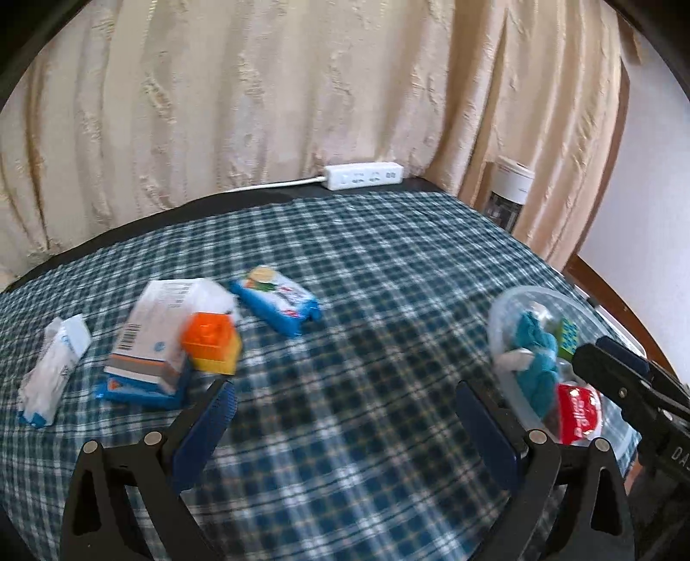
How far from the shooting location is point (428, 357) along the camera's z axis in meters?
0.226

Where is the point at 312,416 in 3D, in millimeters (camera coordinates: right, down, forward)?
(-25, 82, 181)

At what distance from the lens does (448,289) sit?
294mm

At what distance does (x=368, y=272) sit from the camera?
0.307 m

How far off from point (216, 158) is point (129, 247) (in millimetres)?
215

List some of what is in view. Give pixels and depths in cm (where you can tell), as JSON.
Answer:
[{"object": "white power strip", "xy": [365, 175], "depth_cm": 50.3}, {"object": "white barcoded box", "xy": [160, 328], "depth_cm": 16.7}, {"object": "white tissue pack", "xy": [52, 367]}, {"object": "blue wipes packet", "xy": [276, 302], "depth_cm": 22.9}, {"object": "beige curtain", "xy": [259, 108], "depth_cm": 34.3}]

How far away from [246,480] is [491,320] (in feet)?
0.785

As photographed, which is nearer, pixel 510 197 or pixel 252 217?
pixel 252 217

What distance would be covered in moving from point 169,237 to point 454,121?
616 mm

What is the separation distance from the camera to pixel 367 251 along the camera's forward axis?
0.337 meters

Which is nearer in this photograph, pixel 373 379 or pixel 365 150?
pixel 373 379

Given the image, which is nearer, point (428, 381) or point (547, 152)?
point (428, 381)

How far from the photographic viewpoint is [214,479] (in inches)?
5.32

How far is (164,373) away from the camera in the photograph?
0.145 meters

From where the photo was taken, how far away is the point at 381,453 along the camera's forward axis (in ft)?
0.539

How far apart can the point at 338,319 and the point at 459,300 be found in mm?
142

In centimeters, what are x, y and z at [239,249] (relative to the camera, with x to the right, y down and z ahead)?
(-14.0, -7.1, 32.3)

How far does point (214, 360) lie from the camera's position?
17.9 centimetres
